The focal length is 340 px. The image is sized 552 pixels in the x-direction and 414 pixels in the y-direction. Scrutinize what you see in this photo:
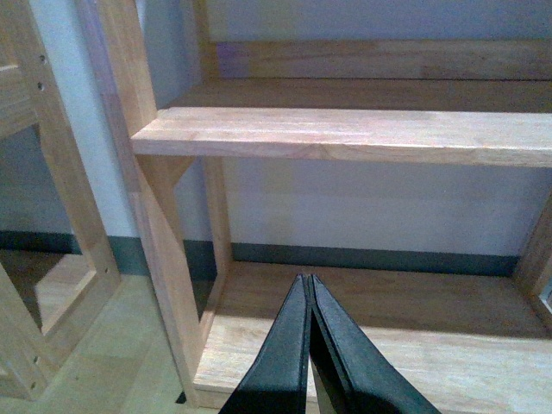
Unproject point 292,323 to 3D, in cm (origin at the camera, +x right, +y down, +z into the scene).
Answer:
(0.4, 2.5, 7.7)

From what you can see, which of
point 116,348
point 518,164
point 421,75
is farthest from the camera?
point 116,348

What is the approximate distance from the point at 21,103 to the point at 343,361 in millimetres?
645

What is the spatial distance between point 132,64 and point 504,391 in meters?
0.677

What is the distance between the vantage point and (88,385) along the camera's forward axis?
0.628m

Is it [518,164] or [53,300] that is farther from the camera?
[53,300]

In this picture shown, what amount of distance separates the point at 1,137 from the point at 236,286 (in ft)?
1.549

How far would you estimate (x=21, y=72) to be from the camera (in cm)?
52.5

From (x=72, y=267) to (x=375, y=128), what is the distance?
2.442 feet

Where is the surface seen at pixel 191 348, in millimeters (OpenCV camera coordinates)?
(-133, 216, 537)

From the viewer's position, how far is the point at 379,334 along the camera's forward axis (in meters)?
0.621

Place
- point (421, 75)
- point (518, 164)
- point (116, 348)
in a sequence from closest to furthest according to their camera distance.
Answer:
point (518, 164) < point (421, 75) < point (116, 348)

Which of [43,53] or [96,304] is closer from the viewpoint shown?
[43,53]

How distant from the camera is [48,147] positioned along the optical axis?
0.588 m

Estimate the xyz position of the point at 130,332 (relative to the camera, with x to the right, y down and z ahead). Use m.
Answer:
(-0.303, 0.254, 0.711)

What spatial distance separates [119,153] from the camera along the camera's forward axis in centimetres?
32.9

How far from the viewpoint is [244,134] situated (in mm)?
324

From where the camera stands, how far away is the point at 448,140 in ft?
1.004

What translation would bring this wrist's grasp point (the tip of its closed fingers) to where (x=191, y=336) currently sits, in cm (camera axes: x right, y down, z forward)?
(-14.0, 17.4, 43.2)

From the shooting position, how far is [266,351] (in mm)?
69

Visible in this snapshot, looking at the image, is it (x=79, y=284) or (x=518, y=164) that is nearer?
(x=518, y=164)

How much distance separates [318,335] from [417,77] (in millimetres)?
544

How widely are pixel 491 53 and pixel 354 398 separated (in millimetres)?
595

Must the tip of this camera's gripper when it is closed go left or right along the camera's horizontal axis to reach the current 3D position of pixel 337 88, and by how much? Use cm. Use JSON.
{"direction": "right", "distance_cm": 8.0}

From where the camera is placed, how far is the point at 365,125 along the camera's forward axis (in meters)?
0.343

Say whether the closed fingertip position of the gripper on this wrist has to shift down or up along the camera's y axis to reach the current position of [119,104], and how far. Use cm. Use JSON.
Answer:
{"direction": "up", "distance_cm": 11.7}

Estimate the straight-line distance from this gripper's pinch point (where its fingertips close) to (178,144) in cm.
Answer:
25.1
